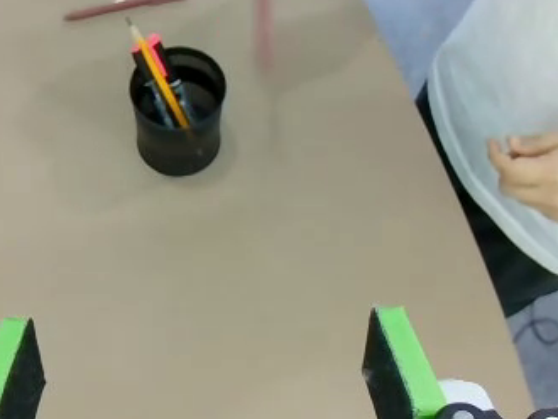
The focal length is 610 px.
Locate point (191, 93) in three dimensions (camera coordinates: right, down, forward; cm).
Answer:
(-7.9, -10.6, 55.3)

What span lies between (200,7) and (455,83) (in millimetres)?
329

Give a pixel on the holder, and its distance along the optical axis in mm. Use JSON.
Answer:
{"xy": [178, 114], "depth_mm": 523}

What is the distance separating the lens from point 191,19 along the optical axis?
647mm

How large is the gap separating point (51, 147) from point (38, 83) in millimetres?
79

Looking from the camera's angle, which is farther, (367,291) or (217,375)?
(367,291)

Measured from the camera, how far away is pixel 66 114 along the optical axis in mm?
587

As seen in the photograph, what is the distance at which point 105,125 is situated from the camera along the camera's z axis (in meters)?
0.588

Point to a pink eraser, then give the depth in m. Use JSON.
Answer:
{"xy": [154, 43], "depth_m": 0.496}

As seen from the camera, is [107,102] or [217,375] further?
[107,102]

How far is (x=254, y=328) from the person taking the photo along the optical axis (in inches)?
21.20

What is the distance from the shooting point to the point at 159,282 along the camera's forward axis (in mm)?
540

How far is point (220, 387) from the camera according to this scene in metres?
0.515

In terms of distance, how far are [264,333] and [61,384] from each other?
0.183 metres

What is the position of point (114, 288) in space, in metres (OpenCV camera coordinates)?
(-0.145, 0.072, 0.533)

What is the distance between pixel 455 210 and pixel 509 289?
27.5 centimetres

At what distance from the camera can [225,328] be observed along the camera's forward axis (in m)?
0.535

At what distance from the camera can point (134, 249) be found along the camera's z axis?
54.9 cm
